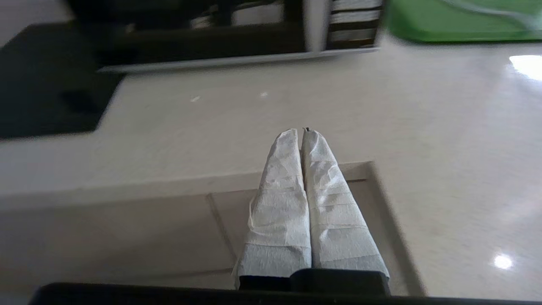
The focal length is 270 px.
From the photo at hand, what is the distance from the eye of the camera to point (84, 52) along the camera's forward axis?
518 millimetres

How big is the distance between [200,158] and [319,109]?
189mm

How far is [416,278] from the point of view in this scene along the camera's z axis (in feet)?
0.874

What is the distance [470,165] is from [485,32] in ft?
1.179

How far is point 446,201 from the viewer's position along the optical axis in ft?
1.016

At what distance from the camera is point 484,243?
0.277 metres

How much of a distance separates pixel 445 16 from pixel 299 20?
14.12 inches

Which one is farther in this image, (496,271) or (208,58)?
(208,58)

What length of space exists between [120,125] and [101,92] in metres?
0.085

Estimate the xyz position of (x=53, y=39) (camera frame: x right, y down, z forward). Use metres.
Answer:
(-0.457, -0.239, 0.566)

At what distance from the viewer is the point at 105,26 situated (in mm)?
429

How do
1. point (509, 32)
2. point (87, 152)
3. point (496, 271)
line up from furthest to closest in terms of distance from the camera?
1. point (509, 32)
2. point (87, 152)
3. point (496, 271)

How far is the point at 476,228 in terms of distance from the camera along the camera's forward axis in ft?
0.945

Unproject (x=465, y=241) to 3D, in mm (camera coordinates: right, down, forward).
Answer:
(200, 91, 281)

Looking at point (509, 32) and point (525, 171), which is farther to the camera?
point (509, 32)

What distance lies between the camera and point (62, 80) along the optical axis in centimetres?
46.9

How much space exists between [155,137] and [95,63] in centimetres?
23.6

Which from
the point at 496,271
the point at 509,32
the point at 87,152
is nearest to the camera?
the point at 496,271

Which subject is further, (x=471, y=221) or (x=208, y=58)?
(x=208, y=58)

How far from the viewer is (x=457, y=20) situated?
56.2 cm

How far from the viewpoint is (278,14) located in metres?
0.427

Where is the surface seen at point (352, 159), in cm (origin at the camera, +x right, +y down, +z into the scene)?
(10.4, 0.8, 35.6)

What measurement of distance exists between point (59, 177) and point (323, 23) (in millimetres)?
438
